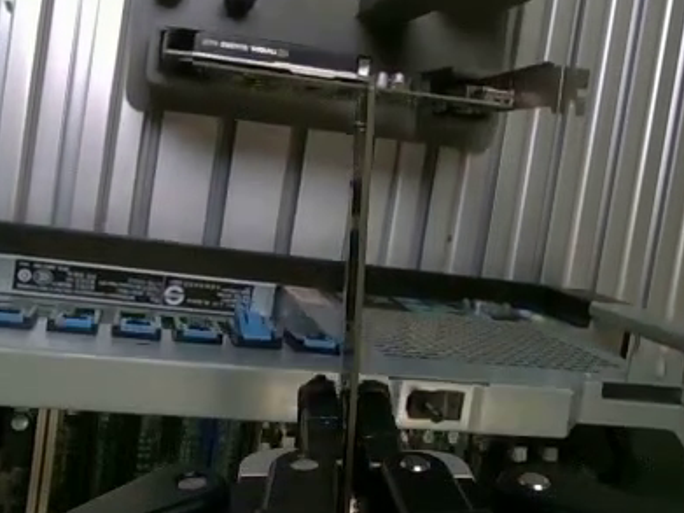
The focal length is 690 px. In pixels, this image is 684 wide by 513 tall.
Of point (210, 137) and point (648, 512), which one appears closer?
point (648, 512)

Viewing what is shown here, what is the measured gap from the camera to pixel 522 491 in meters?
0.106

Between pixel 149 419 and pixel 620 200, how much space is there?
30.8 centimetres

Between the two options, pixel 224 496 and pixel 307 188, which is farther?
pixel 307 188

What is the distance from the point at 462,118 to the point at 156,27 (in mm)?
173

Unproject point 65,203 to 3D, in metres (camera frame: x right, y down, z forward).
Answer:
(-0.142, -0.027, 0.343)

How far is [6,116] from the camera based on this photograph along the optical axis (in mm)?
328

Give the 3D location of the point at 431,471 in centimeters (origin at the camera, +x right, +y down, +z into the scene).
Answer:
(1.4, 3.5, 11.5)

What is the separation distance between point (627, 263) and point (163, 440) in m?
0.298

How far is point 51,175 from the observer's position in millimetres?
339

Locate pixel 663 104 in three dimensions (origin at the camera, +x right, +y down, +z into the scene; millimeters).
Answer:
(201, -96, 441)

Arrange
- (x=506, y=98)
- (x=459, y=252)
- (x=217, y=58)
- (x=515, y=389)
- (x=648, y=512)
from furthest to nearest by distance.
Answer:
(x=459, y=252) → (x=506, y=98) → (x=217, y=58) → (x=515, y=389) → (x=648, y=512)

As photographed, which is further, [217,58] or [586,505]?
[217,58]

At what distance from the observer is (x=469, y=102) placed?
1.029 feet

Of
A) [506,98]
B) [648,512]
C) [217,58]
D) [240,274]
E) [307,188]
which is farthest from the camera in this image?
[307,188]

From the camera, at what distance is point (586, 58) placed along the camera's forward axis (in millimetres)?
421

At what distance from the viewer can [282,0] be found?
13.85 inches

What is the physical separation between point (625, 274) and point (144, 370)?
340 mm

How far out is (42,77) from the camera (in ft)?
1.087

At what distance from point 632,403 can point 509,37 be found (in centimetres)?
22.6

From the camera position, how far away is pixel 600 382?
0.267 metres

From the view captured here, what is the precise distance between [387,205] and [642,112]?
17.7cm

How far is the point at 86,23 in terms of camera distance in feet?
1.095
